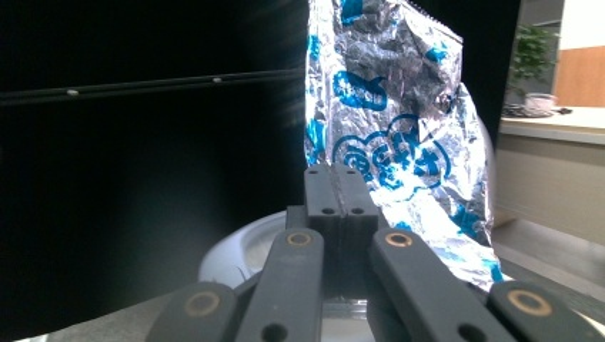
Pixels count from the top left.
- Which one is closer to the lens, the surface at x=187, y=205 or the surface at x=121, y=26, in this image?
- The surface at x=121, y=26
- Need depth of the surface at x=582, y=198 from the camera. (Unit: meters)
- 1.37 m
- How far do you reckon the surface at x=187, y=205 is from the surface at x=121, y=26? (Unit: meters)
- 0.71 m
